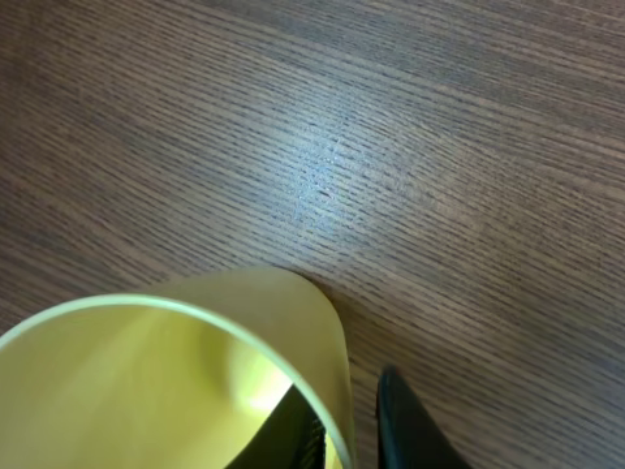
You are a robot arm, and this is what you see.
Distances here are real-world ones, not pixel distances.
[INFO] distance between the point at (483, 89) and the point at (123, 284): 0.16 m
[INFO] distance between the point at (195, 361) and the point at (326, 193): 0.07 m
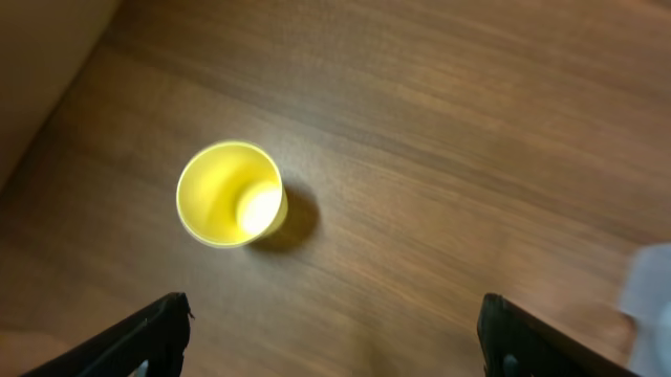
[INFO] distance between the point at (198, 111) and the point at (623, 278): 0.43 m
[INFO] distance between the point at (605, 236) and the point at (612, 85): 0.15 m
